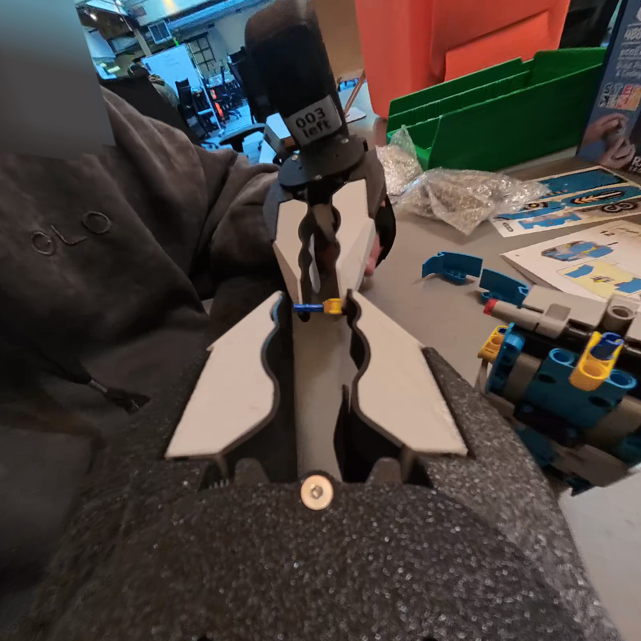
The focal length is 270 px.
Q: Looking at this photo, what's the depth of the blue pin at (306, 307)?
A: 15.2 cm.
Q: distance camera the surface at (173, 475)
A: 5.8 cm.
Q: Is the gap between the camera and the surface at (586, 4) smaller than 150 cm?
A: Yep.
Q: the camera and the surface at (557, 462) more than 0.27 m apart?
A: Nope.
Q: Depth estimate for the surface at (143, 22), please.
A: 437.0 cm.
